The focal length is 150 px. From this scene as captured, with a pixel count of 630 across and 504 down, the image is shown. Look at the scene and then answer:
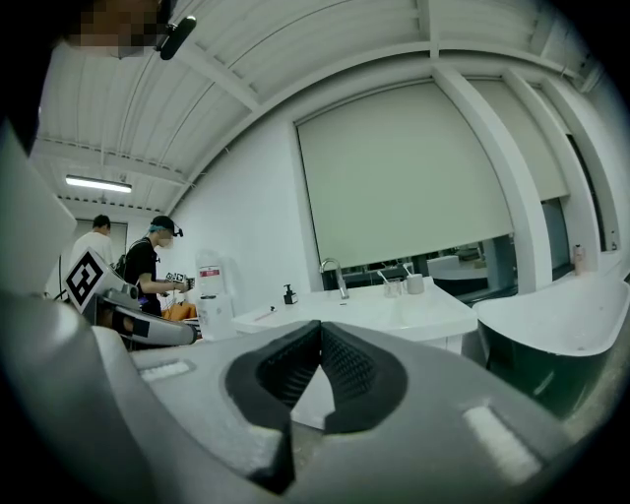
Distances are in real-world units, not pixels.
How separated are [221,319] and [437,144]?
2497 millimetres

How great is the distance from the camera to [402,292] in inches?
28.93

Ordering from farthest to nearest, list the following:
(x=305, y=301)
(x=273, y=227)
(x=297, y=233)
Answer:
1. (x=273, y=227)
2. (x=297, y=233)
3. (x=305, y=301)

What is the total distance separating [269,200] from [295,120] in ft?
3.442

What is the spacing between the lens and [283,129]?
1.259 m

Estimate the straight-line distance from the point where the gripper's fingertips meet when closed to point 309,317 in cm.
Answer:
65.2

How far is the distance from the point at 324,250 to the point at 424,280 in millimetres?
756

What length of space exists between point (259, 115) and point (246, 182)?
32.56 inches

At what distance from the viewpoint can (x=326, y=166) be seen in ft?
4.058

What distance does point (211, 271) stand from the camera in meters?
1.330

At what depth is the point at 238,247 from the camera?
142.5 centimetres

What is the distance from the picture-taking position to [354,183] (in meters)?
1.126

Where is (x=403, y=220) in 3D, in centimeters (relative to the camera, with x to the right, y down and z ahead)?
(61.6, -20.8, 97.2)

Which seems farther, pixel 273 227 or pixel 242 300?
pixel 242 300

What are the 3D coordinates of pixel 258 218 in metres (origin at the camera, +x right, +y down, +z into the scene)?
(-0.547, -0.288, 1.312)

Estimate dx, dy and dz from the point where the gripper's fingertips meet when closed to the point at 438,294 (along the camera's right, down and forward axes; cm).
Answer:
(55.9, 15.6, 44.4)

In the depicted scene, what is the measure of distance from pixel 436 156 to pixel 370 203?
671mm

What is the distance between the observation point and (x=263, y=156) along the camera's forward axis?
1344 mm

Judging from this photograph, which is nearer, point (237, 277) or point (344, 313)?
point (344, 313)

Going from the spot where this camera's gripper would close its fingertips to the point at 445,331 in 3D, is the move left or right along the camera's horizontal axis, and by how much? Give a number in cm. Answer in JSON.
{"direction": "right", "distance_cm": 37.4}

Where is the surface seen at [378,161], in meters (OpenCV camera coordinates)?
(0.492, -0.701, 1.047)

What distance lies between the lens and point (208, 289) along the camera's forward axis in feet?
4.215

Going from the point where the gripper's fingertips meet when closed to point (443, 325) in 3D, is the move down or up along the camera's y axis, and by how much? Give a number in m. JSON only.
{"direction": "down", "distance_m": 0.165}

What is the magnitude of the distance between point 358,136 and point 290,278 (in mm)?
1361

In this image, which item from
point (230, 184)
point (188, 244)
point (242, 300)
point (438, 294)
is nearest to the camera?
point (438, 294)

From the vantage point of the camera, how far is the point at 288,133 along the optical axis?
48.35 inches

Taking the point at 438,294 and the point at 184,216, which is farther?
the point at 184,216
